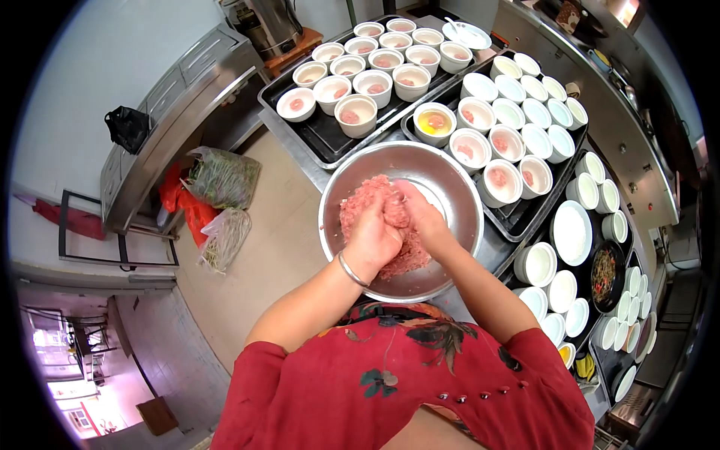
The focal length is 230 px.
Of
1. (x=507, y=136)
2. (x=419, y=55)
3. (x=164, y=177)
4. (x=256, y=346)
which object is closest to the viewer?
(x=256, y=346)

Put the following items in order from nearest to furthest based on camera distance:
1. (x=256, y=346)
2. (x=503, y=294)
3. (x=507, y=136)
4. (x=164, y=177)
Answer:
(x=256, y=346) < (x=503, y=294) < (x=507, y=136) < (x=164, y=177)

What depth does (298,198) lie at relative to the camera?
1.49 meters

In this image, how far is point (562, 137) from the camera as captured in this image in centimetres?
41.5

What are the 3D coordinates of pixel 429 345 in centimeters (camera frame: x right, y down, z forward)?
(7.6, 13.6, 22.7)

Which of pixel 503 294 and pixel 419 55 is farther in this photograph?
pixel 419 55

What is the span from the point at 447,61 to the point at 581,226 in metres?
0.60

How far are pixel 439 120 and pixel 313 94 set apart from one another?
31.6 cm

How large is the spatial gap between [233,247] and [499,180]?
1.44 metres

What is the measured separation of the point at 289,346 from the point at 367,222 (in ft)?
0.63

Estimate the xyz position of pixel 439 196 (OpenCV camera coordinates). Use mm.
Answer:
(169, -60, 489)

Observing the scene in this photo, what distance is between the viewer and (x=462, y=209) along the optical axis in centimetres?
45.2

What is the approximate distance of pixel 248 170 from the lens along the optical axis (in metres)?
1.34

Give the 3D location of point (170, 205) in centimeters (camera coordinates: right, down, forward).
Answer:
(-139.9, -13.1, 125.5)

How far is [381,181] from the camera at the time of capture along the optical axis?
503 millimetres

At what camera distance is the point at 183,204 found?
1092mm

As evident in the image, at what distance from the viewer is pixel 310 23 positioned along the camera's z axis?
143.5cm

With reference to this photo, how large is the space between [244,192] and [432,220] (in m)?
1.34

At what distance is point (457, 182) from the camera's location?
1.478 feet

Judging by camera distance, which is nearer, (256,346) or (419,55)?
(256,346)

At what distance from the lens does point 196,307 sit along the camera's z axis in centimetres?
139.5

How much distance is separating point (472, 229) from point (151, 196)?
2.21 m
